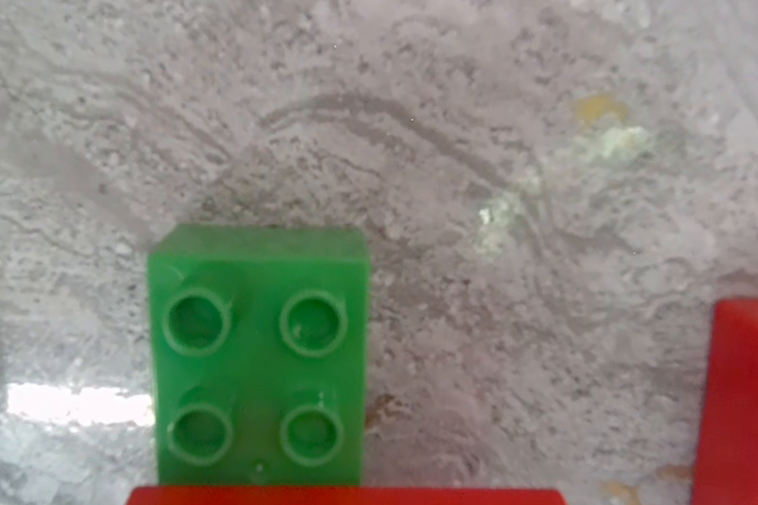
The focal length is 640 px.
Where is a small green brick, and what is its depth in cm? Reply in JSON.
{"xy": [260, 298], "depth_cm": 9.0}
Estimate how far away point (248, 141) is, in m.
0.10
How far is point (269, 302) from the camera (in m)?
0.09
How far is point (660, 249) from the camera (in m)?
0.11
